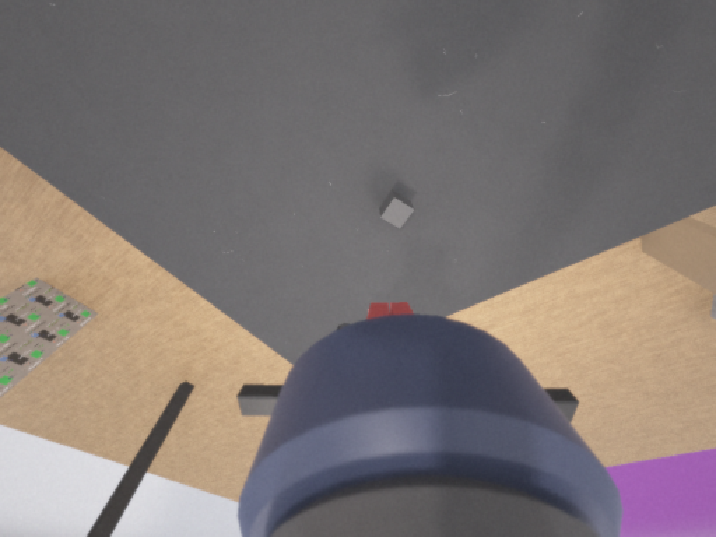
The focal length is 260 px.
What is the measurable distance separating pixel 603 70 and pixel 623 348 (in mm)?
2355

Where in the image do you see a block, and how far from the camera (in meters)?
(396,209), 0.287 meters

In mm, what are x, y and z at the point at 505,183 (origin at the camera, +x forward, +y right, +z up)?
(297, 170, 98)

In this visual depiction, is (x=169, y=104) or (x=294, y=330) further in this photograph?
(x=294, y=330)

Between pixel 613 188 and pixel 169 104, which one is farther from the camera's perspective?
pixel 613 188

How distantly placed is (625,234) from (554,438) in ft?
1.426

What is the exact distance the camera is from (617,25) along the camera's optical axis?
0.219 meters

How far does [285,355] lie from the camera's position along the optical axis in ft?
1.594

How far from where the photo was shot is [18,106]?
0.850ft

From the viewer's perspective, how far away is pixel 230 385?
2.113 m

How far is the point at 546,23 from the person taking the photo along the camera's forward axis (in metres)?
0.219

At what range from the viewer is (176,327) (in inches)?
67.78

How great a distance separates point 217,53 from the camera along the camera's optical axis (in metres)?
0.233

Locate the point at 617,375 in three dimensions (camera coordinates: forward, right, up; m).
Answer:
(1.965, 1.981, -0.817)

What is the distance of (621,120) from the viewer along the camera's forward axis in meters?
0.259

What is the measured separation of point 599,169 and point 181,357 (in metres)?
2.388

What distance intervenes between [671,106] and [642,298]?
6.235 feet

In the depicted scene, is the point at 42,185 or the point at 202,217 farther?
the point at 42,185
